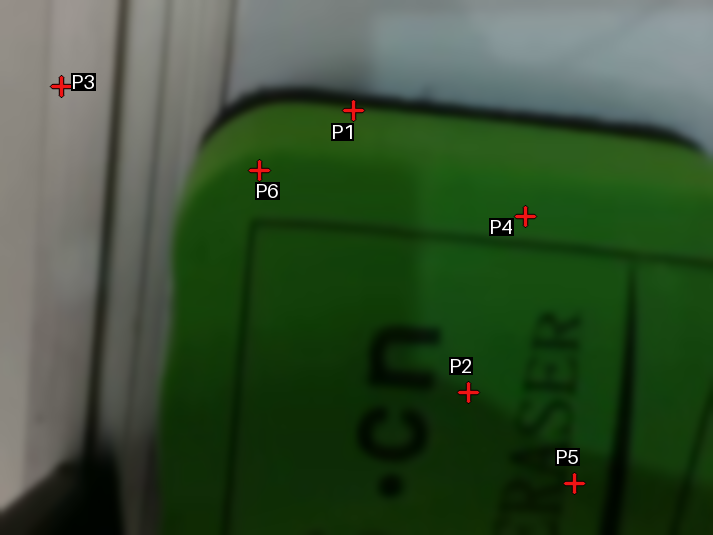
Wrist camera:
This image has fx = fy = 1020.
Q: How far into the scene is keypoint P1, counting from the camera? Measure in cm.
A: 9.2
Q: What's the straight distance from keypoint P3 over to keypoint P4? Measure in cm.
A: 4.6
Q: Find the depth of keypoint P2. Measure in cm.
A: 9.1
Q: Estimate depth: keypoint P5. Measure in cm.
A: 9.6
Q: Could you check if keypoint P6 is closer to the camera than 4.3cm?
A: No
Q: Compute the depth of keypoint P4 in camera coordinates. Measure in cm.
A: 8.5
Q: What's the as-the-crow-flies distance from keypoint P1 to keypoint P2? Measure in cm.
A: 2.7
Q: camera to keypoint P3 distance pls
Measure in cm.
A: 9.8
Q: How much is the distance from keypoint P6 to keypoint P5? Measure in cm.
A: 4.2
